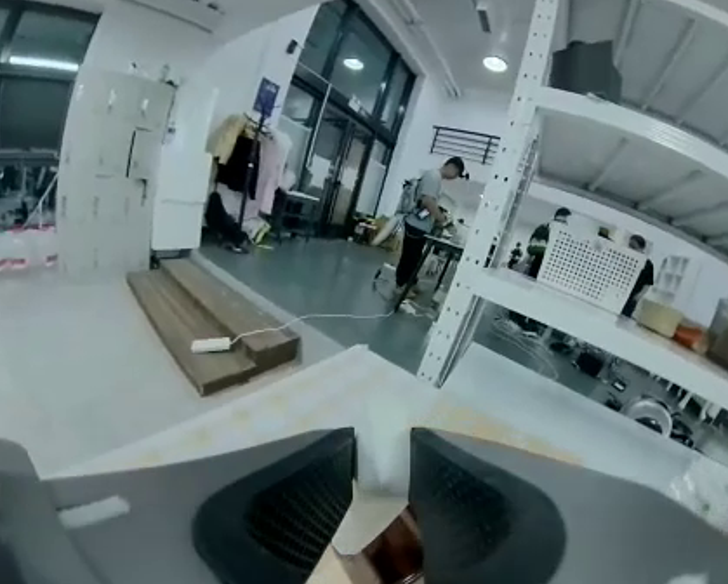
Input: Checking: how far is the spot at pixel (x=291, y=66) from my camera right now? Tell me briefly.
Output: The camera is 2.93 meters from the spot at pixel (x=291, y=66).
Input: How far back from the lens is the spot at pixel (x=489, y=113)? Tell me briefly.
Output: That's 4.72 meters.
Input: closer to camera: the spot at pixel (x=320, y=150) or the spot at pixel (x=475, y=384)? Tell me briefly.
Output: That would be the spot at pixel (x=475, y=384).
Input: The spot at pixel (x=581, y=266) is how far from the camera? Tell me briefly.
Output: Approximately 0.69 meters.
Input: Could you tell me how far apart the spot at pixel (x=581, y=266) and the spot at pixel (x=310, y=193) really are? Tell me briefly.
Output: Around 4.39 meters.
Input: Along the viewing direction, how far away is the spot at pixel (x=185, y=148)? Tell me briefly.
Output: 2.16 meters.
